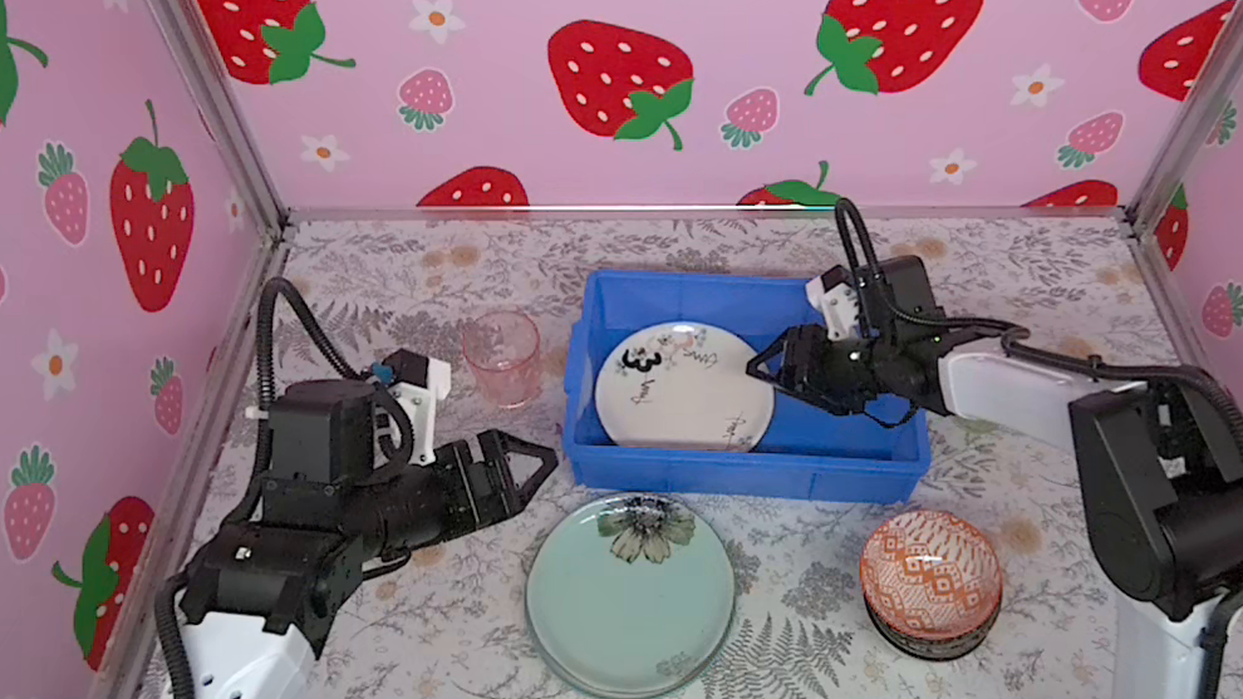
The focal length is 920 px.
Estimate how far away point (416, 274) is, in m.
1.18
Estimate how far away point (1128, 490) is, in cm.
54.8
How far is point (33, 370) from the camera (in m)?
0.81
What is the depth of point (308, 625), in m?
0.52
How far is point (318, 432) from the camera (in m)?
0.57
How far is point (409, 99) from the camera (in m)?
1.14
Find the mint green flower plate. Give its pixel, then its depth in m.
(628, 597), 0.893 m
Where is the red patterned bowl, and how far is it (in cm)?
(933, 579), 83.9 cm
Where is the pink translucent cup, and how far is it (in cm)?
(505, 357), 108.9 cm
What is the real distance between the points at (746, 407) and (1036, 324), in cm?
39.0
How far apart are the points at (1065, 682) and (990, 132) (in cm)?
66.4
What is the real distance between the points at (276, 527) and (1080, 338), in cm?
93.5
